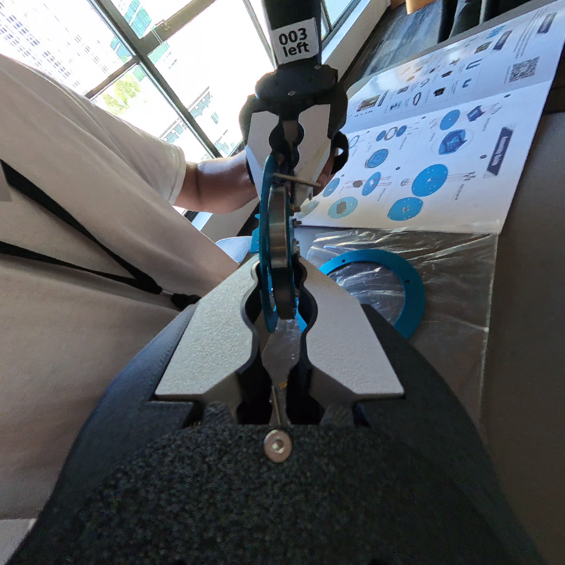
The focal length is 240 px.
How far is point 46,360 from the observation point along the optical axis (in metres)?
0.21

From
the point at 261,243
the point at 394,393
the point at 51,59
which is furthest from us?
the point at 51,59

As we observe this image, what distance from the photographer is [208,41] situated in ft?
5.97

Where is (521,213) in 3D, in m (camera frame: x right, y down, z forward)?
(0.197, -0.057, 0.195)

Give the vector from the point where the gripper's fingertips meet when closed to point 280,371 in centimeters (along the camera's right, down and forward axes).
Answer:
(-0.1, 10.1, 7.6)

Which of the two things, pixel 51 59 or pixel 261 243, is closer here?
pixel 261 243

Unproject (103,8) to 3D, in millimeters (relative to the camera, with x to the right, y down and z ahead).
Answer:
(-1010, -1540, 1334)

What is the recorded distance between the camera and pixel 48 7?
1.23 metres

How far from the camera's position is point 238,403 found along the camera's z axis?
0.07m

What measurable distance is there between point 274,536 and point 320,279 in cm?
8.5

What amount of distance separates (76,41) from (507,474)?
2.26 meters

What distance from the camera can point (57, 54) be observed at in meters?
1.28

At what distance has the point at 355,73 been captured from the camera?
2649 mm

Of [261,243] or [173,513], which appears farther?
[261,243]

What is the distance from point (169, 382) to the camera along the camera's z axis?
0.07m

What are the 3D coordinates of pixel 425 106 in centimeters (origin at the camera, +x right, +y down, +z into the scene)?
(20.2, -24.8, 33.3)

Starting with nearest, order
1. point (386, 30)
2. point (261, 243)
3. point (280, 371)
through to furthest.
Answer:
point (261, 243)
point (280, 371)
point (386, 30)

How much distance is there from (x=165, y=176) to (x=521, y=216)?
42.2cm

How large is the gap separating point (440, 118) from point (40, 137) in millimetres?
455

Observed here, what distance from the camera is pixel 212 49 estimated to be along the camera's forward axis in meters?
1.85

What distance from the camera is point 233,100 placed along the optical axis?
206.3cm

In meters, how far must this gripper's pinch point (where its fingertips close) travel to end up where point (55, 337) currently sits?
0.22

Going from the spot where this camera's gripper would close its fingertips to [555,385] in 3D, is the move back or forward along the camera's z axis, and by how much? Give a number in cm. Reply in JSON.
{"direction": "back", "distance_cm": 1.8}

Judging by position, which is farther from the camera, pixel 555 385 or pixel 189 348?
pixel 555 385

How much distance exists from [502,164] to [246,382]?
12.11 inches

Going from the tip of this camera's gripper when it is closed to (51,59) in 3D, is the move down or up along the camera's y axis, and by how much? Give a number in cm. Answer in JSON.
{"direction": "up", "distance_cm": 118.4}

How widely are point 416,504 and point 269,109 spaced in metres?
0.26
